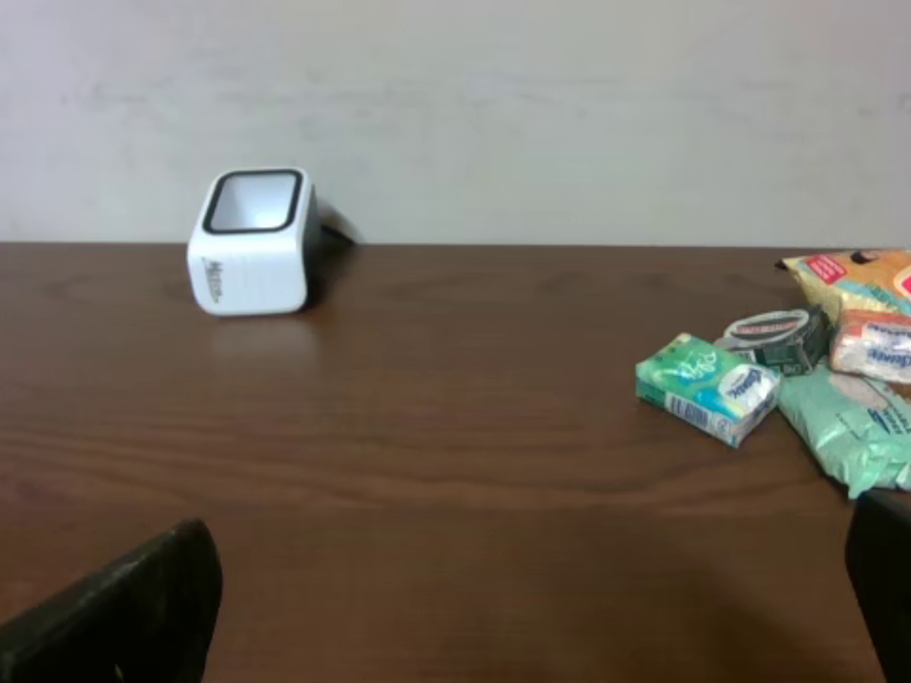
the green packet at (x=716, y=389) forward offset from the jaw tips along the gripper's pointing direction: 25 cm
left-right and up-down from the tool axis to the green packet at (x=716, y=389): right: 12 cm and down: 11 cm
